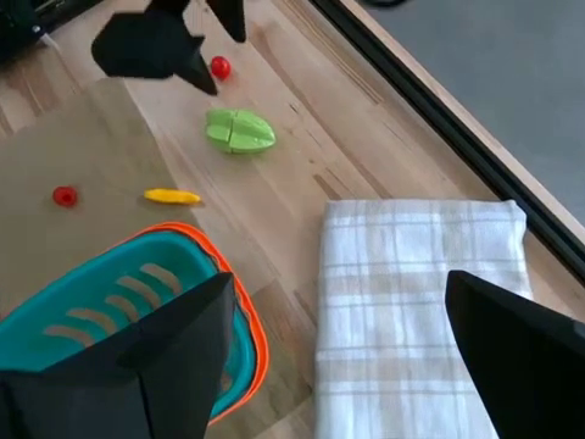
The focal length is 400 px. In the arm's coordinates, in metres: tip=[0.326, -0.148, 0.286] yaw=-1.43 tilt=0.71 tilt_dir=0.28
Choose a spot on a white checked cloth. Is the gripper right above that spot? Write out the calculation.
White checked cloth: pixel (395, 390)
Where the gripper would land: (356, 339)
Offset right in the picture: about 0.033 m
Offset up in the picture: about -0.043 m
Picture right, in the arm's axes = (cos(yaw), sin(yaw)) = (cos(-1.43), sin(-1.43)) = (0.140, -0.990)
Picture up, in the arm's axes = (-sin(yaw), cos(yaw)) = (0.990, 0.140)
Move = offset right * picture right + offset up * picture up = 0.033 * (0.140, -0.990) + (-0.043) * (0.990, 0.140) = (-0.038, -0.039) m
Target = tip + move = (0.326, -0.148) + (-0.038, -0.039) = (0.288, -0.187) m
Distance to move = sqrt((-0.038)^2 + (-0.039)^2) = 0.054 m
Lined up (within 0.02 m)? 0.054 >= 0.02, so no
